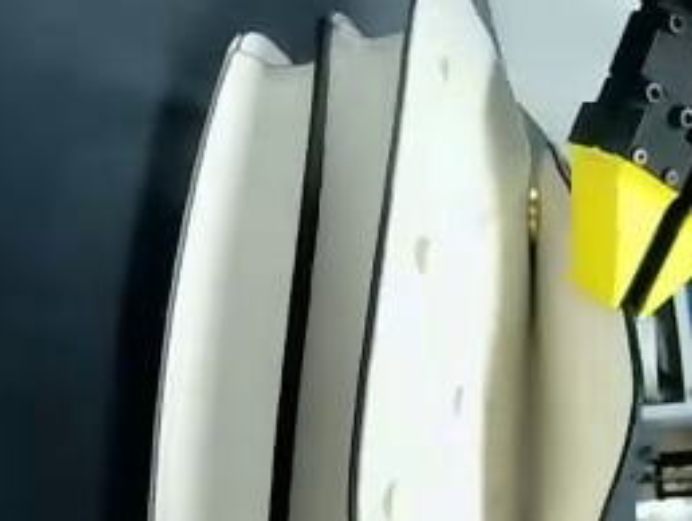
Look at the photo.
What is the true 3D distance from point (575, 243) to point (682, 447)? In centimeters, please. ~266.9cm
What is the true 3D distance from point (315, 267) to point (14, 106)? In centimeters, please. ~8.7cm
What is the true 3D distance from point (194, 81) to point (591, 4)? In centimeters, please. ~37.7cm
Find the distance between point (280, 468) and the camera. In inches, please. ~4.4in
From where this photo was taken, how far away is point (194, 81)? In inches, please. ~6.9in
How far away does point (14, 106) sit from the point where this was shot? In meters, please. ~0.123m
